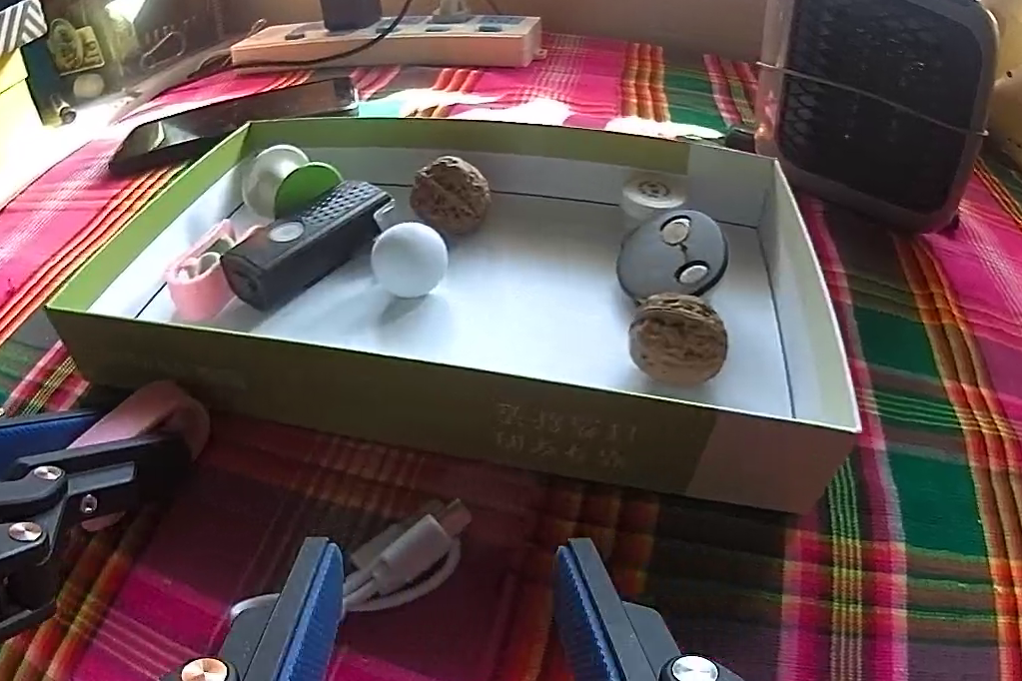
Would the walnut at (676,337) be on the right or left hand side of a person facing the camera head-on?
left
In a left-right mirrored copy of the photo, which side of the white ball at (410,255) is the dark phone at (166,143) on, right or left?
right
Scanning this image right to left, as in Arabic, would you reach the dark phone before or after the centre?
after
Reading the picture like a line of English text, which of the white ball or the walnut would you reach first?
the white ball
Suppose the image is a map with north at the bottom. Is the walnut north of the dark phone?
yes
